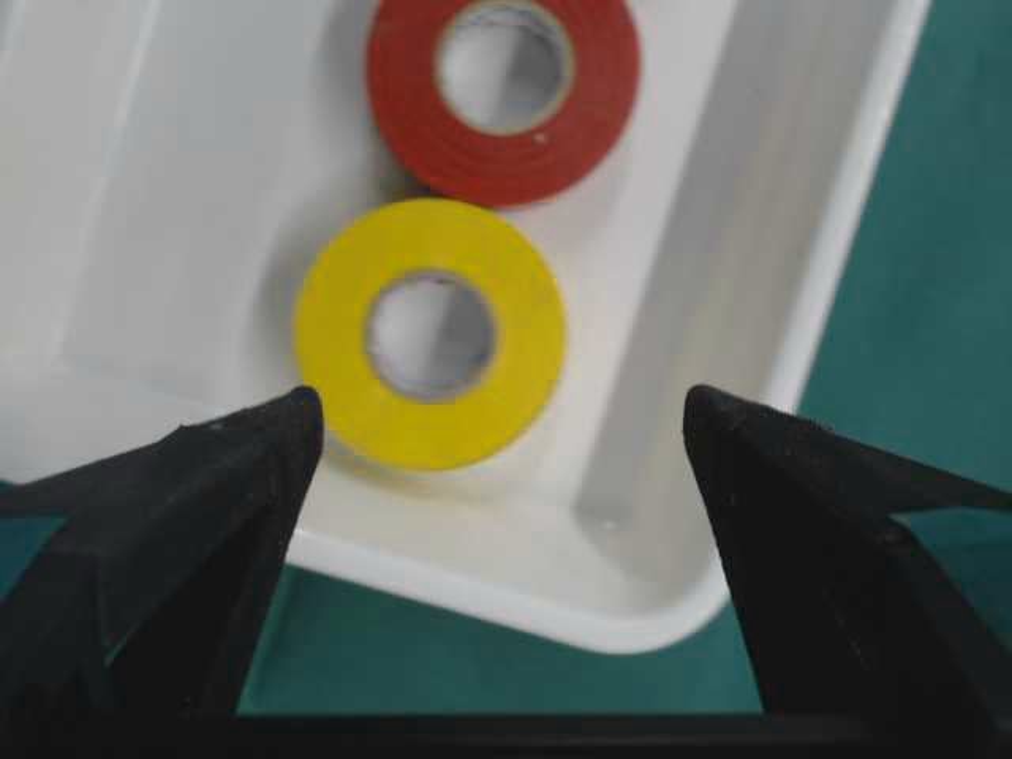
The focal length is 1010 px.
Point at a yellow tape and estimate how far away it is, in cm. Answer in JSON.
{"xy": [399, 241], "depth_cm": 26.8}
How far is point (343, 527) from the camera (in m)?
0.259
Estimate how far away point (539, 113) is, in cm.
28.1
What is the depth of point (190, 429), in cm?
13.5
